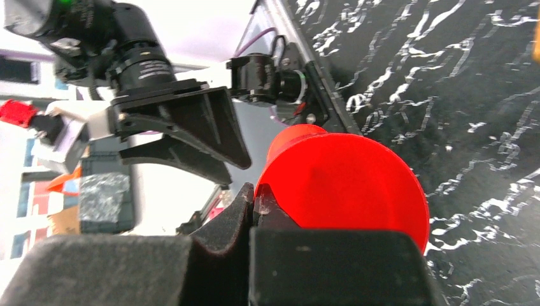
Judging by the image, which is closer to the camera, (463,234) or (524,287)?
(524,287)

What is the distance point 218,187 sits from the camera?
0.93m

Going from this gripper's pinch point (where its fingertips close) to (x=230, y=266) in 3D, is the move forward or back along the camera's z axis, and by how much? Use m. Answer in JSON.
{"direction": "back", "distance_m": 0.099}

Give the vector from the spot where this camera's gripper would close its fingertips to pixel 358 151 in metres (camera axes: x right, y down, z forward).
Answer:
(0.061, -0.020, 0.016)

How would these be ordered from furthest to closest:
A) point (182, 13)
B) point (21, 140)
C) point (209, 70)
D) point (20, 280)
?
point (21, 140)
point (182, 13)
point (209, 70)
point (20, 280)

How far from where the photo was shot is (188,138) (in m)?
0.24

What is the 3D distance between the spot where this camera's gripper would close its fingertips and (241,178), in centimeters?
66.5

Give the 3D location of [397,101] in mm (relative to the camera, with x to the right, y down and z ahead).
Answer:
(170, -73, 367)

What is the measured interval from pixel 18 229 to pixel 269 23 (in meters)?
2.46

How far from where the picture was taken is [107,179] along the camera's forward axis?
6.705 ft

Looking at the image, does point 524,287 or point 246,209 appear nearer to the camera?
point 246,209

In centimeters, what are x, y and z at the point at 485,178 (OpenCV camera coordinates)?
(22.3, 2.4, 28.3)

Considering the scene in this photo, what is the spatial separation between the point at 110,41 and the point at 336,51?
0.34 m

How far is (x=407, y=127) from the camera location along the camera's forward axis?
0.36m

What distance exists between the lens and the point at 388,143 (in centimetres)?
38.2

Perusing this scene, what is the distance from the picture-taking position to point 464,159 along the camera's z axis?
11.77 inches

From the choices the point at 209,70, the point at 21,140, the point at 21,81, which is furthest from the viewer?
the point at 21,140

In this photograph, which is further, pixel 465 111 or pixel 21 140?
pixel 21 140

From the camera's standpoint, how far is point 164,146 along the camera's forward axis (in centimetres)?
29.7

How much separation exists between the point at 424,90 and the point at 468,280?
22.1cm

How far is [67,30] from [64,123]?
0.07m

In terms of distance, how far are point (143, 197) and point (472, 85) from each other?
220.1cm

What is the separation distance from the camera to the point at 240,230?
8.2cm

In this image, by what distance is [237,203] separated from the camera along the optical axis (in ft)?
0.36

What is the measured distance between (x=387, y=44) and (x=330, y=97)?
0.416 ft

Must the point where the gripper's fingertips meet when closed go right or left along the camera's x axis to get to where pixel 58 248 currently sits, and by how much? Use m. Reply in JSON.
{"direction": "left", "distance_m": 0.017}

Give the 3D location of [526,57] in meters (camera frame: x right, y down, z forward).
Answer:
(0.237, -0.091, 0.253)
